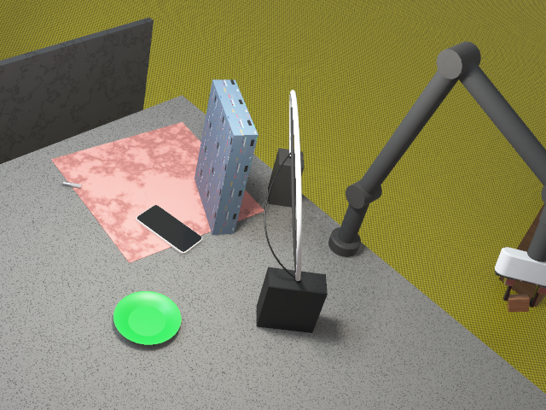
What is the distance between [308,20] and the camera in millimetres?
4426

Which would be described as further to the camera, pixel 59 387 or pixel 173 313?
pixel 173 313

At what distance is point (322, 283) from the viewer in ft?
5.50

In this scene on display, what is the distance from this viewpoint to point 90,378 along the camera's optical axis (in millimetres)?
1554

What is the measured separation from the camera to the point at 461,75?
1.51 meters

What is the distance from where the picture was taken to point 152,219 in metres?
1.89

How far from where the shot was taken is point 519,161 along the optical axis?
12.627 ft

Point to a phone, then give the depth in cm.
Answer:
(169, 229), 188.0 cm

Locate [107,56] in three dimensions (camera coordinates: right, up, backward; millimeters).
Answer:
(-470, 422, -2233)

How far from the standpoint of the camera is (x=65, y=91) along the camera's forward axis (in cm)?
219.5

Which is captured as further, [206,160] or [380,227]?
[380,227]

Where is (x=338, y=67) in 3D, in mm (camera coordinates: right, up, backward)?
(344, 727, -4135)

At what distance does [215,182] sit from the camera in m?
1.85

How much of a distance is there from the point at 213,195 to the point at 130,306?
1.136ft

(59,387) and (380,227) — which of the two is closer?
(59,387)

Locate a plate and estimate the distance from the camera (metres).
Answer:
(147, 318), 1.684 metres

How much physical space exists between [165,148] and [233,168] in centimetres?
39.9

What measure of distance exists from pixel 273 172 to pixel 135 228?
0.39m

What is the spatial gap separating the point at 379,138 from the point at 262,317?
2.17 metres
